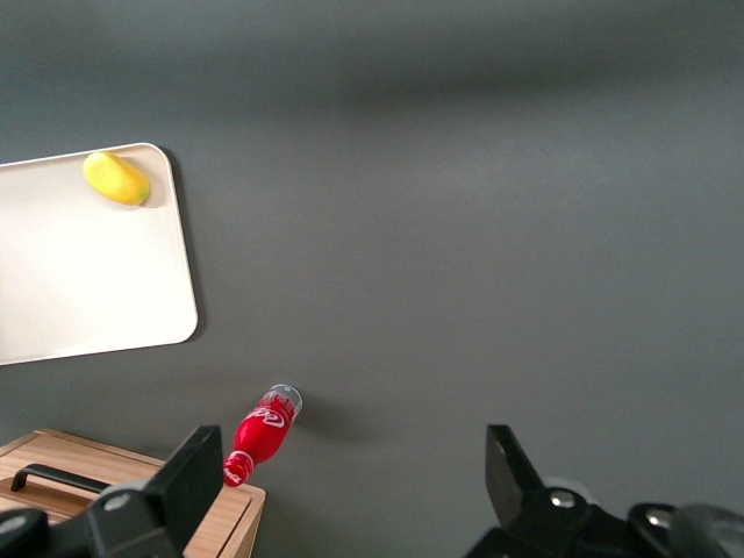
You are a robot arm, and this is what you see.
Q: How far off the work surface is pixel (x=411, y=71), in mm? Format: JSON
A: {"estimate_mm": 0}
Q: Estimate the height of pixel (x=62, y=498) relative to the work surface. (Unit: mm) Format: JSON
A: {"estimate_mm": 117}
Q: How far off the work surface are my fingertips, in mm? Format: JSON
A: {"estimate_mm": 446}
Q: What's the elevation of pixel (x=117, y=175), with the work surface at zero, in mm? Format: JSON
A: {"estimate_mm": 44}
